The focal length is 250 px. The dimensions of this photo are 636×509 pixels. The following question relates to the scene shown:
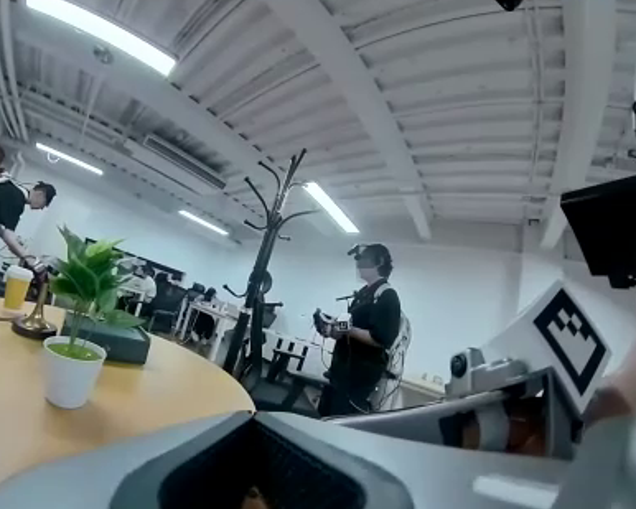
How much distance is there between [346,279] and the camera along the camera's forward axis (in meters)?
4.061

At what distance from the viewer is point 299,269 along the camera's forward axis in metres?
4.523

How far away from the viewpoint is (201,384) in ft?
1.877

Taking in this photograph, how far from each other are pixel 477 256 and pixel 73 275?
3.985 meters

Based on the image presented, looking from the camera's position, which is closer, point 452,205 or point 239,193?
point 452,205

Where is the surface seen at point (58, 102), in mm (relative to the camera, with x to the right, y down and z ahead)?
(-3133, -2207, 1916)

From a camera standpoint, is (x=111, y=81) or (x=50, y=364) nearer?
(x=50, y=364)

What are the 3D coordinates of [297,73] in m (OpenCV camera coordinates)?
(-0.093, -1.529, 1.927)

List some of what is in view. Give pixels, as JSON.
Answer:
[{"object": "plant", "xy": [78, 338]}]

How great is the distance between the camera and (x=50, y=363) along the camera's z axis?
19.7cm

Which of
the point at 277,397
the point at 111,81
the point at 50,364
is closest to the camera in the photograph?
the point at 50,364

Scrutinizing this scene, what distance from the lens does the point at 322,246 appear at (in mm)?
4501

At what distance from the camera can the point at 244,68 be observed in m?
1.920

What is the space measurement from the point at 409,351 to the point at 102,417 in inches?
141.38

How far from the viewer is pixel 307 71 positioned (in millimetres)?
1915

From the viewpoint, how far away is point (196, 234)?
4.921 meters

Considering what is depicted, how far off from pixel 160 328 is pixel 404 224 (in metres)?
3.694

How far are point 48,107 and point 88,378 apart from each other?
13.309 ft
